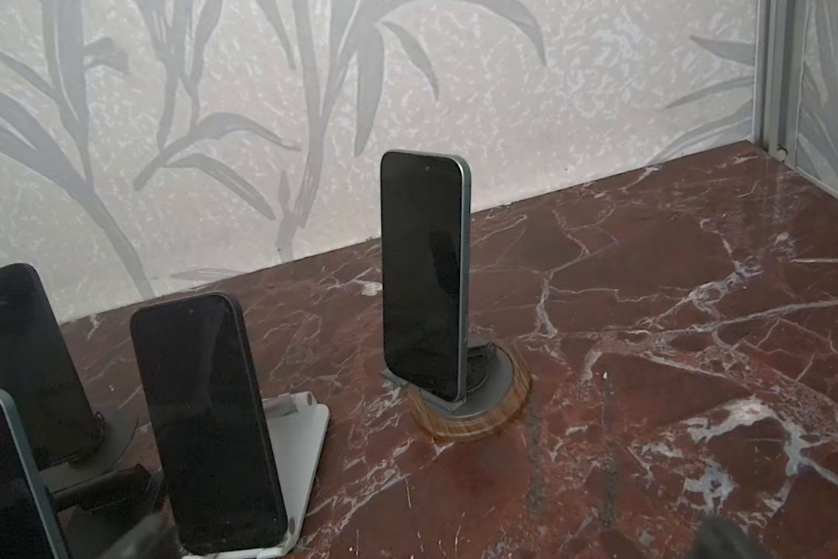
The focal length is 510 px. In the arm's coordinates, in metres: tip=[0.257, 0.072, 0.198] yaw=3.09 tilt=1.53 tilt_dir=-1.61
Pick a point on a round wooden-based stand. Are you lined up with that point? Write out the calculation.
Round wooden-based stand: pixel (459, 422)
Where the gripper would land if lowered straight down: below the image
Gap right in the image ≈ -0.030 m
Gap up in the image ≈ 0.197 m
Image right, in the arm's axes = (cos(yaw), sin(yaw)) = (cos(3.09), sin(3.09)) = (-0.999, 0.052)
Image up, in the arm's axes = (-sin(yaw), cos(yaw)) = (-0.052, -0.999)
Move = gap right × image right + gap up × image up = -0.030 × (-0.999, 0.052) + 0.197 × (-0.052, -0.999) = (0.020, -0.198) m
Target = tip + move = (0.257, 0.072) + (0.020, -0.198) = (0.277, -0.126) m
Distance to move = √(0.020² + (-0.198)²) = 0.199 m
Lined up (within 0.02 m)? 0.199 ≥ 0.02, so no
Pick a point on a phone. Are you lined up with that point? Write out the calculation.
Phone: pixel (191, 343)
Where the gripper would land if lowered straight down: below the image
Gap right in the image ≈ -0.162 m
Gap up in the image ≈ 0.183 m
Image right, in the arm's axes = (cos(yaw), sin(yaw)) = (cos(3.09), sin(3.09)) = (-0.999, 0.052)
Image up, in the arm's axes = (-sin(yaw), cos(yaw)) = (-0.052, -0.999)
Move = gap right × image right + gap up × image up = -0.162 × (-0.999, 0.052) + 0.183 × (-0.052, -0.999) = (0.152, -0.191) m
Target = tip + move = (0.257, 0.072) + (0.152, -0.191) = (0.409, -0.119) m
Distance to move = √(0.152² + (-0.191)²) = 0.244 m
Lined up (within 0.02 m)? 0.244 ≥ 0.02, so no
